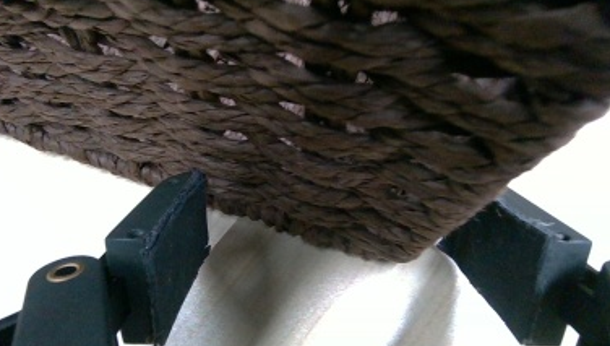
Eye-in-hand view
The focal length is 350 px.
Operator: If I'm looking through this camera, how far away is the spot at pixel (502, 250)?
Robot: The spot at pixel (502, 250) sits about 7.3 cm away.
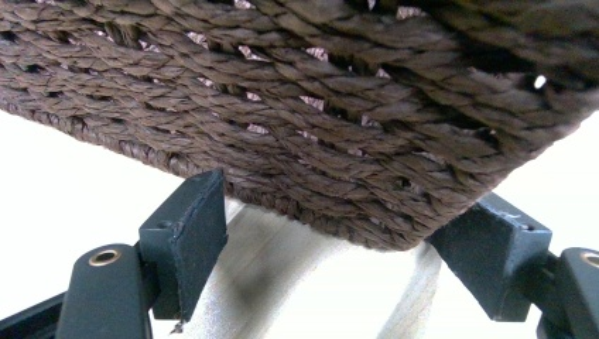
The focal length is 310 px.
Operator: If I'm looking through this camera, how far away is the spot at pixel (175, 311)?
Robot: The spot at pixel (175, 311) sits about 6.5 cm away.
